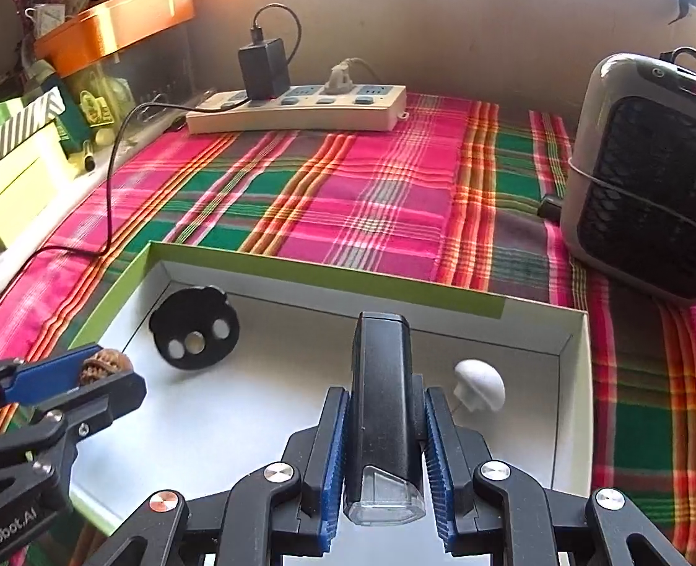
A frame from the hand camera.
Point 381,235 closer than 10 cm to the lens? No.
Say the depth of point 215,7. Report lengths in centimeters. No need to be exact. Roughly 46 cm.
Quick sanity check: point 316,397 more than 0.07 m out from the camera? Yes.
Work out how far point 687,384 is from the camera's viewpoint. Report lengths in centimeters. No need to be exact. Roughly 14 cm.
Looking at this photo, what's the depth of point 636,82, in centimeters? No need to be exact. Roughly 12 cm.
